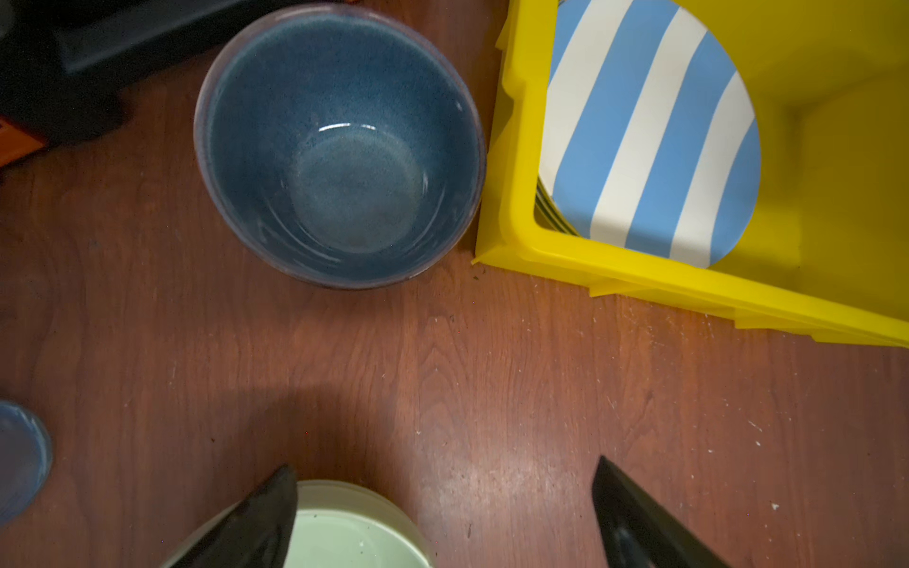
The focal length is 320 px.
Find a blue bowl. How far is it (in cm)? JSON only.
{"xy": [342, 148], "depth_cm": 21.8}
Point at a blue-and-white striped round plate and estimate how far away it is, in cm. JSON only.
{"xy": [651, 156], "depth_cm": 23.3}
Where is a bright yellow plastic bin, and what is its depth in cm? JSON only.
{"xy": [812, 275], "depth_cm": 31.1}
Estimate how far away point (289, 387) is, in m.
0.21
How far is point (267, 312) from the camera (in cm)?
20.7
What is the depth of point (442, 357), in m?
0.23
